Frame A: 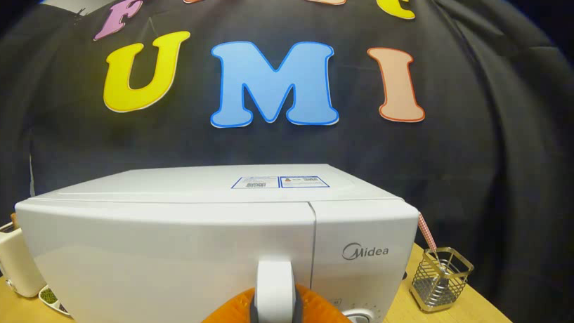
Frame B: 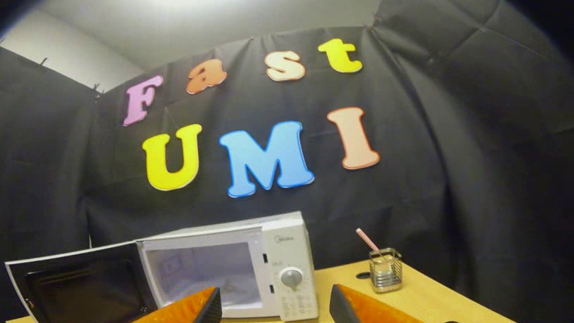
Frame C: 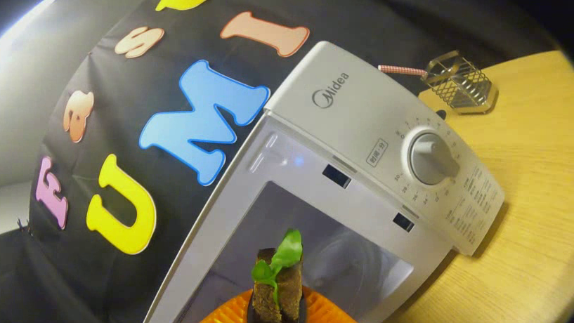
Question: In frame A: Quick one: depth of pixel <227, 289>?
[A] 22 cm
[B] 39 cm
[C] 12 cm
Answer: [C]

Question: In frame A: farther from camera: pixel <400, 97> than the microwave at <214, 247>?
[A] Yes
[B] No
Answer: [A]

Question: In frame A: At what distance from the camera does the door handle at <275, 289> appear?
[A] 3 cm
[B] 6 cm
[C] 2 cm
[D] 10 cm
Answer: [D]

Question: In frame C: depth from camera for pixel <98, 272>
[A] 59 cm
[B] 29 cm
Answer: [A]

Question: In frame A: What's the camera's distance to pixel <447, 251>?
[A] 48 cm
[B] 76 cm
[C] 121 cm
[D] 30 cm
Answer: [D]

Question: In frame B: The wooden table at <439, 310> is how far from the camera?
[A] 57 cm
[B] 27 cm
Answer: [B]

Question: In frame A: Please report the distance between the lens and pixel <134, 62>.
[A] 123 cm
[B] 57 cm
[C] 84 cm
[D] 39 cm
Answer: [B]

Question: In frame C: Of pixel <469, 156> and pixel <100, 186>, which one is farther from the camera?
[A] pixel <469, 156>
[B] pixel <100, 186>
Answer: [B]

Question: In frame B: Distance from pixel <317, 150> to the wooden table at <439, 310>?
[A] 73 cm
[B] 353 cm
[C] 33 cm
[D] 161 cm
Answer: [A]

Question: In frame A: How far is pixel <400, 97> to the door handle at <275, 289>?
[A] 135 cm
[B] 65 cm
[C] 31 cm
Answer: [B]

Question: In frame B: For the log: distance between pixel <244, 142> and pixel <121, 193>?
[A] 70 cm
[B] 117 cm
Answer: [A]

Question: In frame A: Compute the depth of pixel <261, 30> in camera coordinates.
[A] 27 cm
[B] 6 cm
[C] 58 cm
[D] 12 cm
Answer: [C]

